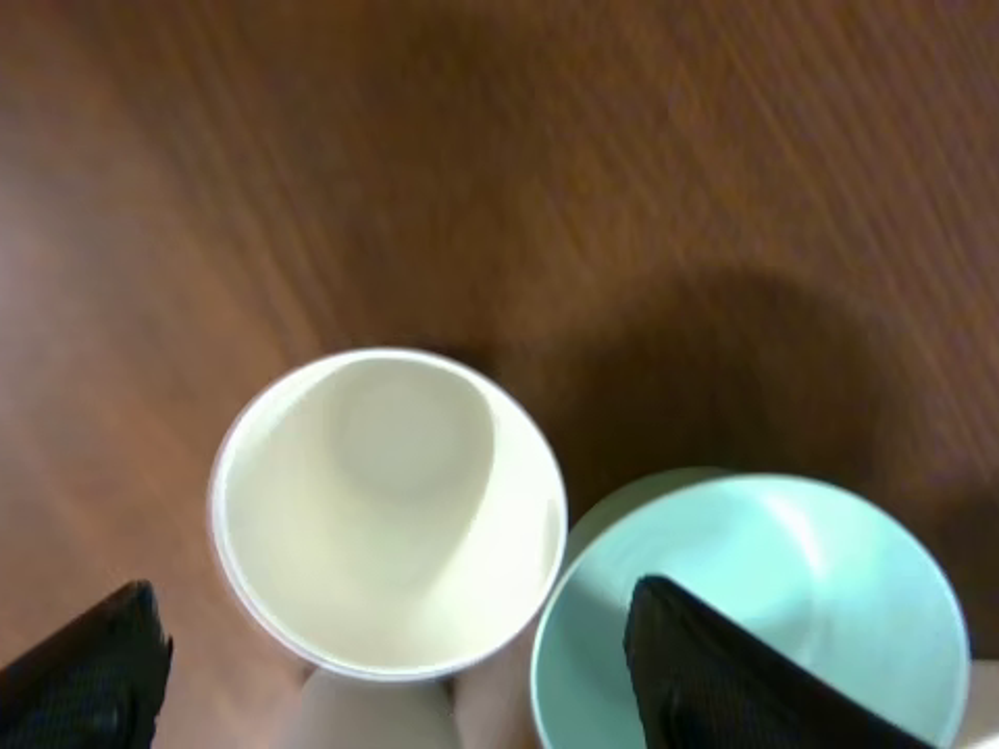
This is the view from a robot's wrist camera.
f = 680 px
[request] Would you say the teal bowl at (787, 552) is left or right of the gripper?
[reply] Going by the photo, right.
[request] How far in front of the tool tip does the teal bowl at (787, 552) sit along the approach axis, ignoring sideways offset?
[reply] The teal bowl at (787, 552) is 0.111 metres ahead.
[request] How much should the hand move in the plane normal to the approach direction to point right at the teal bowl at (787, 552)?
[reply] Move the gripper 0.133 metres right and 0.084 metres down.
